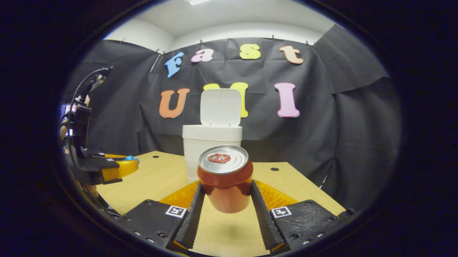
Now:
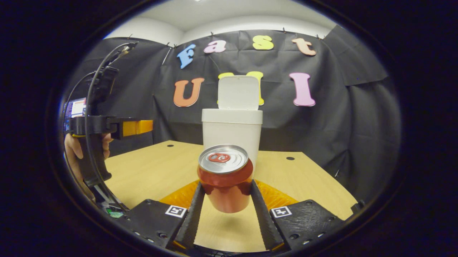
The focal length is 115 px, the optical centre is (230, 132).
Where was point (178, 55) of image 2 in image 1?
[166, 63]
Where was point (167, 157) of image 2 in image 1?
[153, 169]
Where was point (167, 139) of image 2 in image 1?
[153, 150]
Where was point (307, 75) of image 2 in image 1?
[293, 85]
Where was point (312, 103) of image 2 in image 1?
[297, 114]
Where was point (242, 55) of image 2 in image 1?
[228, 64]
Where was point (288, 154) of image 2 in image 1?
[272, 165]
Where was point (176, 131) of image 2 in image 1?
[162, 142]
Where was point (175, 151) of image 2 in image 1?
[160, 163]
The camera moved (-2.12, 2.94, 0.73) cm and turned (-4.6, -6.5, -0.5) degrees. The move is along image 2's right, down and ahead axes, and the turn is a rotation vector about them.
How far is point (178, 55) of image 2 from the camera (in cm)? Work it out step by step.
Same point in image 1: (166, 63)
Lens distortion: too large to triangulate
Depth ≈ 91.7 cm
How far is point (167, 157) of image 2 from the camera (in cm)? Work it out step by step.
Same point in image 1: (153, 169)
Lens distortion: too large to triangulate
Depth ≈ 56.6 cm
